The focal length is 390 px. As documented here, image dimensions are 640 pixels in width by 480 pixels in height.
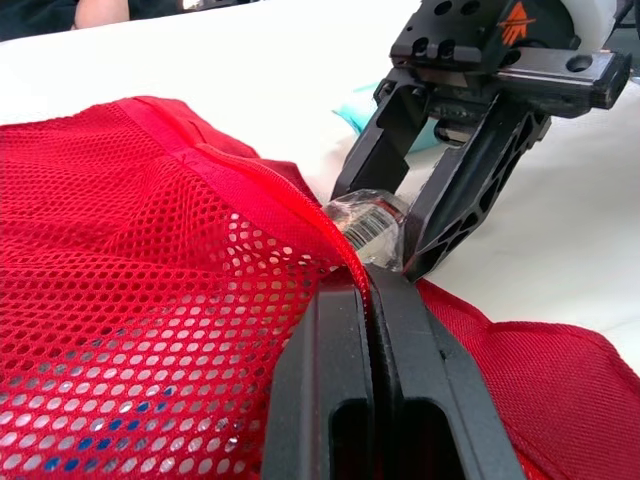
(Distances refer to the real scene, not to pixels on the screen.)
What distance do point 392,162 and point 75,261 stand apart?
0.122 m

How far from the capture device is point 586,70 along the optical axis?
109 millimetres

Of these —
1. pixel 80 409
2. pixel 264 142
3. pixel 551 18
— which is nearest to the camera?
pixel 80 409

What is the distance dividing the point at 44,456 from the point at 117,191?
106mm

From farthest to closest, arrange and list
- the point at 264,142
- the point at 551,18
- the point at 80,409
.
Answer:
the point at 264,142
the point at 551,18
the point at 80,409

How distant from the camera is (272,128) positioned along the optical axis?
235 millimetres

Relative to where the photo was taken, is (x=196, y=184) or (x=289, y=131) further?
(x=289, y=131)

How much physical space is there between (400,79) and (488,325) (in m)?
0.099

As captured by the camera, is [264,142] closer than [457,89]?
No

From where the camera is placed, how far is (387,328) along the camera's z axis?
0.217 feet

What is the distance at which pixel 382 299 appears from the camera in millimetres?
73

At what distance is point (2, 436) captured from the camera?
0.089 meters

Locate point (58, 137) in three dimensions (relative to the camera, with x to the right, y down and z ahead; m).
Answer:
(-0.141, -0.057, 0.206)

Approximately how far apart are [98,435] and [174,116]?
0.156 metres

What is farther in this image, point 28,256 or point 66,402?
point 28,256

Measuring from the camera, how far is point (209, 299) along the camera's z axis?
11.2cm

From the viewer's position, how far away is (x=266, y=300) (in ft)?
0.361

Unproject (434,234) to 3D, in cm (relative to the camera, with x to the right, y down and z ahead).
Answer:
(3.4, -0.3, 12.3)

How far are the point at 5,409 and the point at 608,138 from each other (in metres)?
0.257

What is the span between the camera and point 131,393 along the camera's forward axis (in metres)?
0.094

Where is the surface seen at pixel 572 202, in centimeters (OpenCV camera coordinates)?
(10.2, -1.8, 16.2)

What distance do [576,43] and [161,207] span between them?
5.92 inches

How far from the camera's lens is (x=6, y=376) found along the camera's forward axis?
0.327 feet
